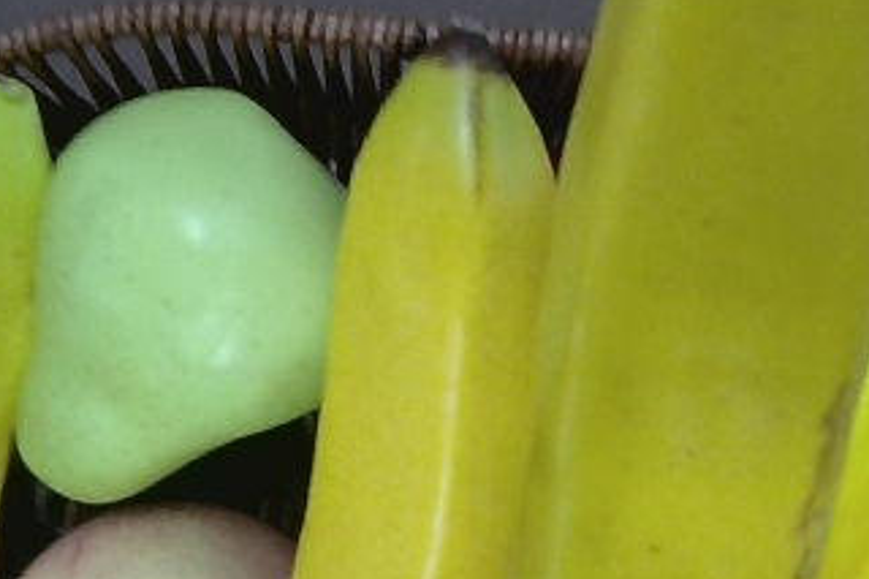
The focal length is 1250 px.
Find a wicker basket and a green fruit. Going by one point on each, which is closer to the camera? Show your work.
Wicker basket: pixel (321, 69), depth: about 27.2 cm
Green fruit: pixel (188, 224), depth: about 22.6 cm
Comparison: 22.6 < 27.2
Answer: green fruit
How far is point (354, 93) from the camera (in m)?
0.276
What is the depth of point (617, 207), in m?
0.155
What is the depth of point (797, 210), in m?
0.151
